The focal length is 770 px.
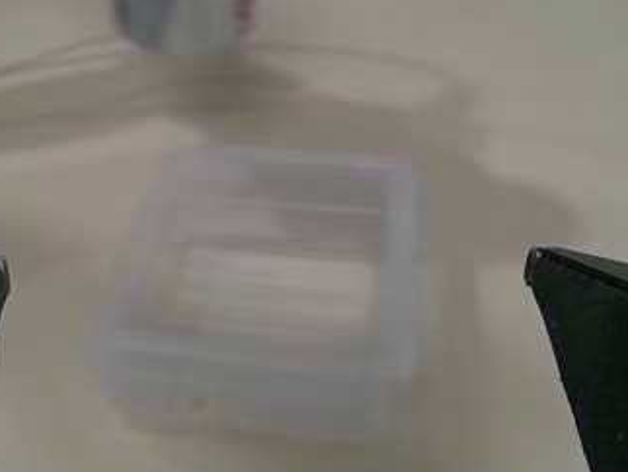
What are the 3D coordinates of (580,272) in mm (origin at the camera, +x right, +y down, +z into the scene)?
(31, 4, 96)

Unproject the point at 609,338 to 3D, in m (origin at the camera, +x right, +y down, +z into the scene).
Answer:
(0.032, 0.011, 0.088)

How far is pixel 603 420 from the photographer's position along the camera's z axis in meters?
0.089

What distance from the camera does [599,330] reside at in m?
0.090

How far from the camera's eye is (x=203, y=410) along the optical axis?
0.849 feet

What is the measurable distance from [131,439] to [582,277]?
0.191m

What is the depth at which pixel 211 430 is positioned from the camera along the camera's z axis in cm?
25.5

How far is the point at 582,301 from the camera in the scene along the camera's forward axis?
9.4cm

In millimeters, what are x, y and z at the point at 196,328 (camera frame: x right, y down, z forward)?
(-45, 34, 288)

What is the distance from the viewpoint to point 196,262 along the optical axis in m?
0.315

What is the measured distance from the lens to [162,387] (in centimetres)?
25.8

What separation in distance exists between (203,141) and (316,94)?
73mm

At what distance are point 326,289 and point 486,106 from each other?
161mm

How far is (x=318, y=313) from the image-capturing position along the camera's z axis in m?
0.299

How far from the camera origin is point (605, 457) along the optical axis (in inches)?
3.48

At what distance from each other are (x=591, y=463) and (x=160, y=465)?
7.00 inches
